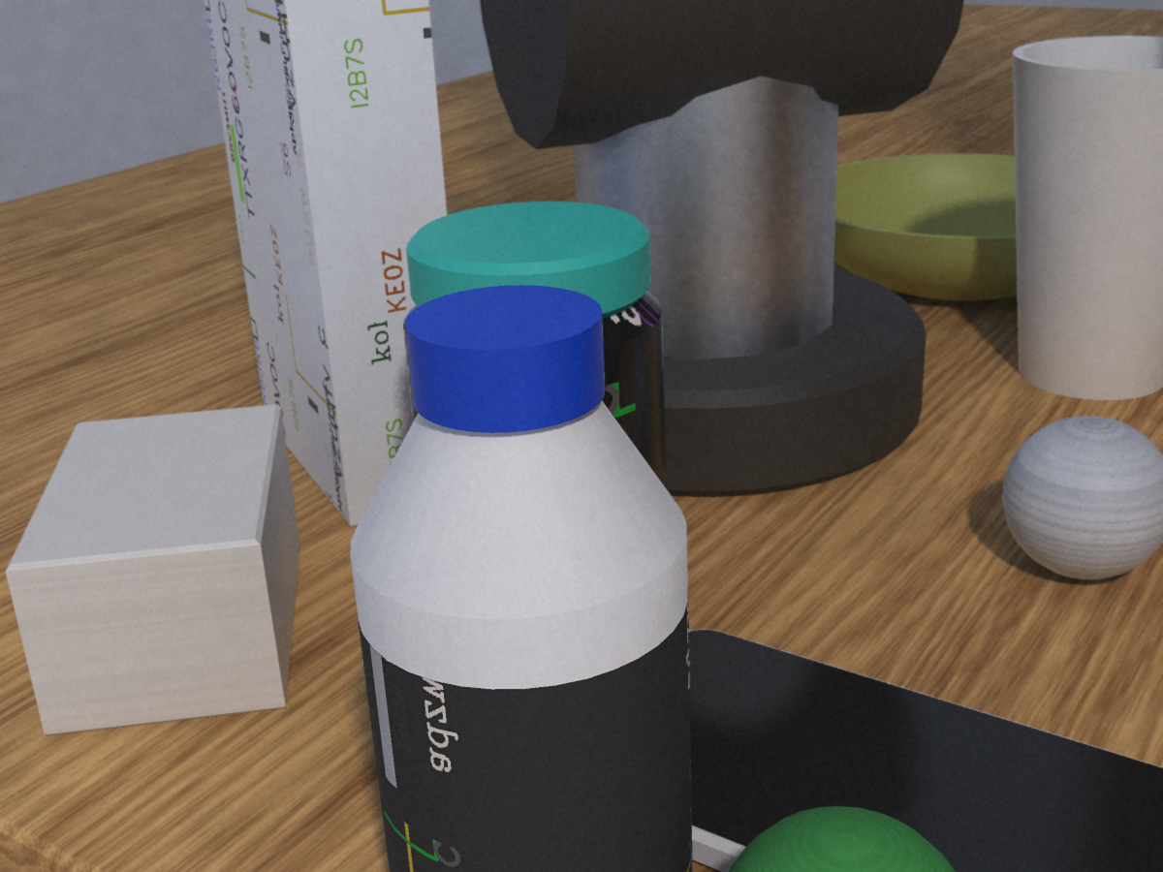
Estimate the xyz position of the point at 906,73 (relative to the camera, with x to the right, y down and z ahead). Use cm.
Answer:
(9.7, -10.8, 41.9)

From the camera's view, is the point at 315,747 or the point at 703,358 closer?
the point at 315,747

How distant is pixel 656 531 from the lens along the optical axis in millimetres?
217

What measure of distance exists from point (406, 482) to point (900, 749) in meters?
0.137

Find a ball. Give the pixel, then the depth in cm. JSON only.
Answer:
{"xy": [1086, 497], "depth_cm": 34.9}

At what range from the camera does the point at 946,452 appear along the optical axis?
17.65 inches

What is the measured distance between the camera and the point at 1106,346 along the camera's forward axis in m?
0.472

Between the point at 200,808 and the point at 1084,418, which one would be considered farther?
the point at 1084,418

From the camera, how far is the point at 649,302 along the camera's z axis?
0.321 metres

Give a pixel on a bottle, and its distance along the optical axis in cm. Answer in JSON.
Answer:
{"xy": [523, 607], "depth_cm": 20.4}

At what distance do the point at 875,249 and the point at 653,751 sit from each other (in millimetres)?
365

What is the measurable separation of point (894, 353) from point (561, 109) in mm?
129

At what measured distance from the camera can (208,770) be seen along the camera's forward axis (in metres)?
0.313

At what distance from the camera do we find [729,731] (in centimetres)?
30.4

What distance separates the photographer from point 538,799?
217mm

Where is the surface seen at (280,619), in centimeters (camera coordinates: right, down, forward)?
(-7.3, 4.4, 34.0)

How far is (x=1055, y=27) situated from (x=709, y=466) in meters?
0.994

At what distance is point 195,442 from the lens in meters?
0.367

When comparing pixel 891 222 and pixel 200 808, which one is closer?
pixel 200 808
